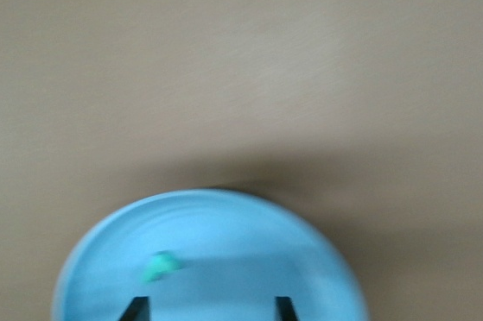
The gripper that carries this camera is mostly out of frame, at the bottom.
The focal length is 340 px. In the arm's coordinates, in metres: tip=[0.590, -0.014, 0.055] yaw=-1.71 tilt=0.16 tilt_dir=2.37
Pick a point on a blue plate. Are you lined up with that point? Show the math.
Blue plate: at (242, 251)
Where the gripper would land: (224, 262)
Offset right in the picture ≈ 0.011 m
Offset up in the picture ≈ 0.008 m
Picture right, in the arm's axes = (cos(yaw), sin(yaw)) = (cos(-1.71), sin(-1.71)) = (-0.139, -0.990)
Picture up, in the arm's axes = (-sin(yaw), cos(yaw)) = (0.990, -0.139)
Move = offset right × picture right + offset up × picture up = 0.011 × (-0.139, -0.990) + 0.008 × (0.990, -0.139) = (0.006, -0.012) m
Goal = tip + move = (0.590, -0.014) + (0.006, -0.012) = (0.596, -0.026) m
Length of the move = √(0.006² + (-0.012)²) = 0.013 m
Lined up (within 0.02 m)? 0.013 < 0.02, so yes
